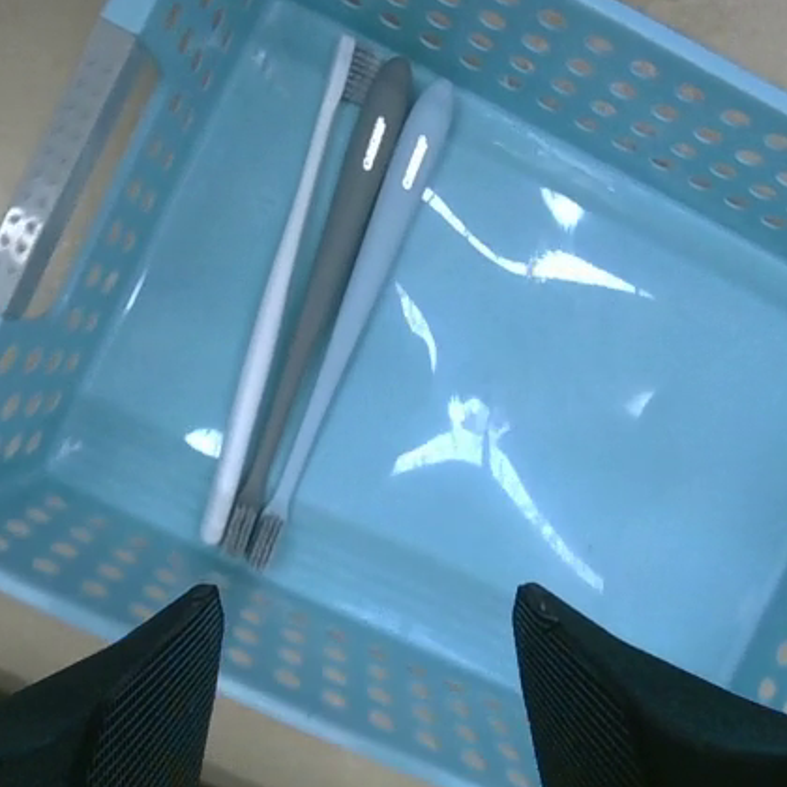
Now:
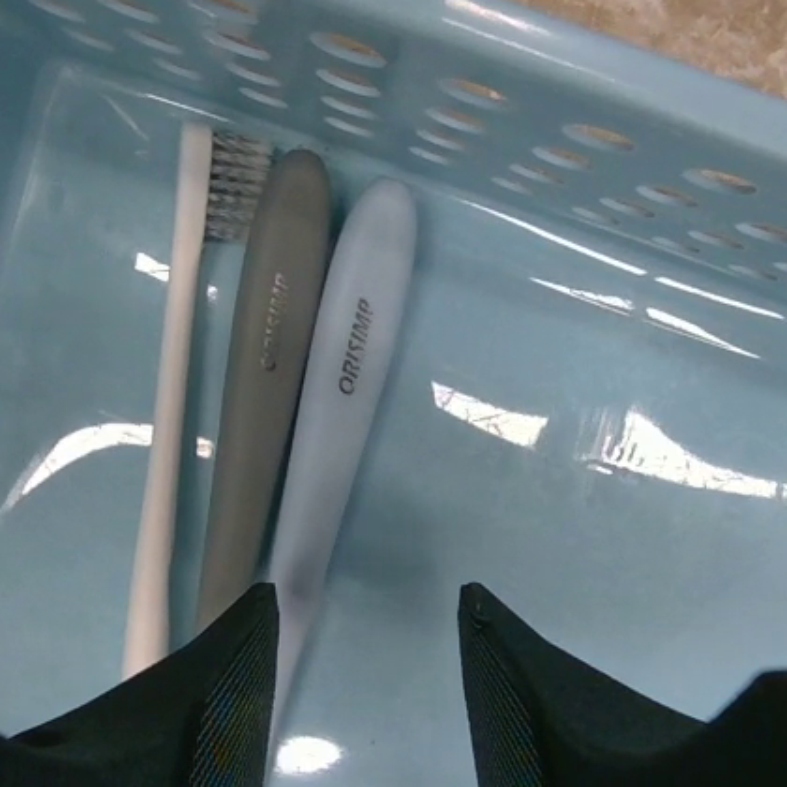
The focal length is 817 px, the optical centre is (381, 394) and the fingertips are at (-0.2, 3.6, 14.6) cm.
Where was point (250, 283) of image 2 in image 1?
[361, 122]
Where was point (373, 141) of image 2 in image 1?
[439, 54]
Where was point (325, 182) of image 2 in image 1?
[409, 76]
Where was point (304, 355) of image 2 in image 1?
[386, 164]
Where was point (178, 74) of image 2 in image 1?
[348, 6]
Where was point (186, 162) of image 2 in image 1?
[340, 54]
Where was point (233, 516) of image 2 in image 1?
[332, 252]
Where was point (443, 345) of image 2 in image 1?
[458, 177]
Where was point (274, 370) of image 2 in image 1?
[368, 170]
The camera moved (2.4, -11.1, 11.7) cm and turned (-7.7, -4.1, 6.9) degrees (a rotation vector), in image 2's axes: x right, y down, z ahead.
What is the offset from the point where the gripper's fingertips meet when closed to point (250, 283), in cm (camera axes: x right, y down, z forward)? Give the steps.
In image 1: (361, 122)
Lens distortion: small
With the camera's turn undone = (361, 122) rotated by (7.7, 4.1, -6.9) degrees = (379, -5)
Shift in y = -5 − 283 = -288 px
Pixels from centre = -5 − 394 = -399 px
Depth = (focal length × move down − pixels from centre × move ahead) / shift = (817 × (-11.1) − (-399) × 11.7) / (-288) = (-9068.7 − (-4668.3)) / (-288) = -4400.4 / (-288) = 15.3 cm
Right of the camera = (x − centre x) × depth / focal length = (250 − 381) × 15.3 / 817 = -2.5 cm
Down from the camera = (y − centre y) × depth / focal length = (283 − 394) × 15.3 / 817 = -2.1 cm
Offset = (right, down, depth) − fingertips = (-2.5, -2.1, 15.3) − (-0.2, 3.6, 14.6) = (-2.3, -5.7, 0.7) cm
Would closing now pinch that exact spot? no
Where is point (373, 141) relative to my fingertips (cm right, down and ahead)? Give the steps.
In image 1: (439, 54)
Lens distortion: small
With the camera's turn undone = (439, 54) rotated by (7.7, 4.1, -6.9) degrees = (453, -94)
Shift in y = -94 − 141 = -235 px
Pixels from centre = -94 − 394 = -488 px
Depth = (focal length × move down − pixels from centre × move ahead) / shift = (817 × (-11.1) − (-488) × 11.7) / (-235) = (-9068.7 − (-5709.6)) / (-235) = -3359.1 / (-235) = 14.3 cm
Right of the camera = (x − centre x) × depth / focal length = (373 − 381) × 14.3 / 817 = -0.1 cm
Down from the camera = (y − centre y) × depth / focal length = (141 − 394) × 14.3 / 817 = -4.4 cm
Offset = (right, down, depth) − fingertips = (-0.1, -4.4, 14.3) − (-0.2, 3.6, 14.6) = (0.1, -8.0, -0.3) cm
Would closing now pinch that exact spot? no
